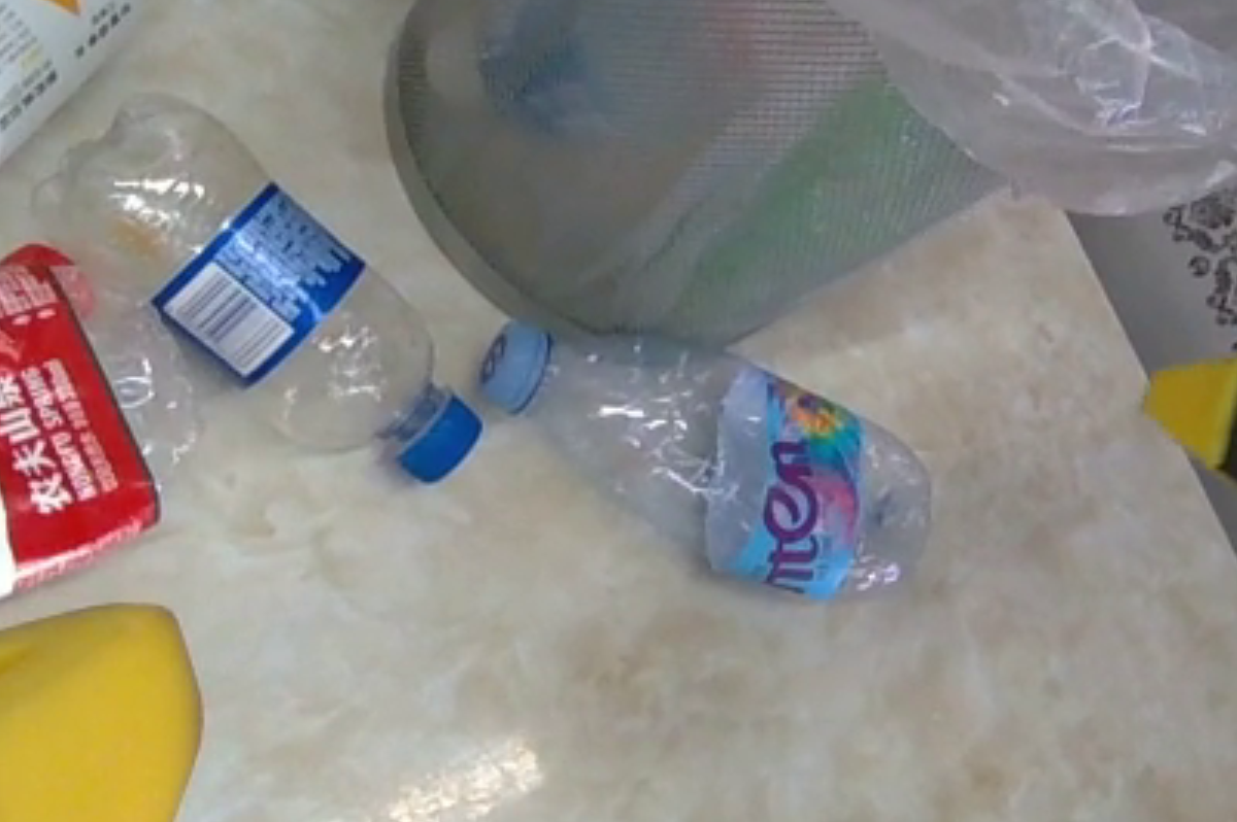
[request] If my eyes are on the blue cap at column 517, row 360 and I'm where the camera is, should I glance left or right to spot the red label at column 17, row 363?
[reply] left
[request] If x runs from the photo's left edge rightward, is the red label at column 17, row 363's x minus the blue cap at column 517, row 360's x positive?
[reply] no
